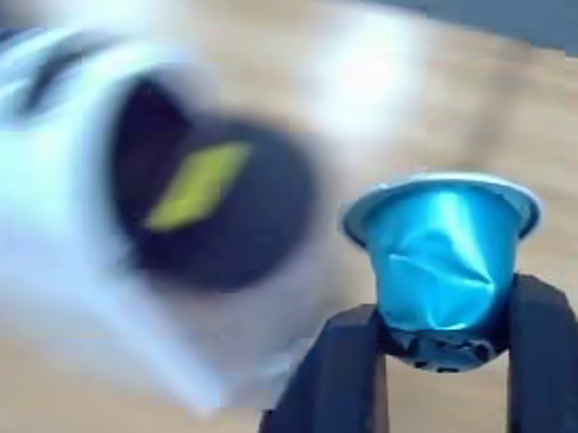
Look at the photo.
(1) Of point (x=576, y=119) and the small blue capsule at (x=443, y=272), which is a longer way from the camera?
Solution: Looks like point (x=576, y=119).
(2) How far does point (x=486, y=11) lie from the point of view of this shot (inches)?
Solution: Point (x=486, y=11) sits about 72 in away.
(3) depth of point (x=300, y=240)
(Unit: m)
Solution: The depth is 0.28 m.
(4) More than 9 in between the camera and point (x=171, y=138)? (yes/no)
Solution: Yes
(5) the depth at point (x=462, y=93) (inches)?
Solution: 22 in, roughly.
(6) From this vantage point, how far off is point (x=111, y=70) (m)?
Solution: It's about 0.28 m away.
